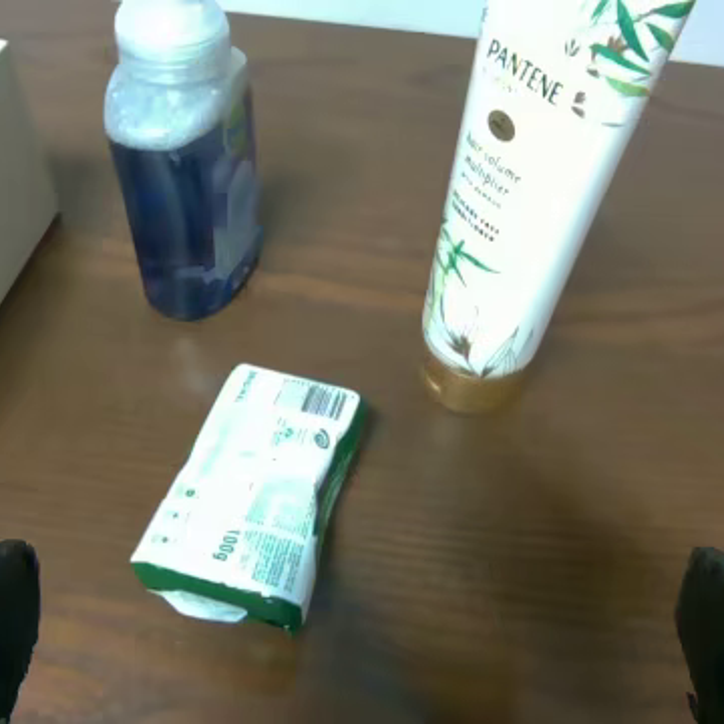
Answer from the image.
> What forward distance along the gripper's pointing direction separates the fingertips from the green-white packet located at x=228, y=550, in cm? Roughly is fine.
8 cm more.
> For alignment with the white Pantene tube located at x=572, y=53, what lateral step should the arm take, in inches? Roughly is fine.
Close to 2 in right.
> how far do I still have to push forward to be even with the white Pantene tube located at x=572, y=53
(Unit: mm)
Approx. 111 mm.
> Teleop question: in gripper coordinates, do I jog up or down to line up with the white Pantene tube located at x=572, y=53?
It's up.
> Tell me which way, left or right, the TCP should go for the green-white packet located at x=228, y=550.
Left, no doubt.
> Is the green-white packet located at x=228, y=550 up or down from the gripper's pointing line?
It's down in the gripper's frame.
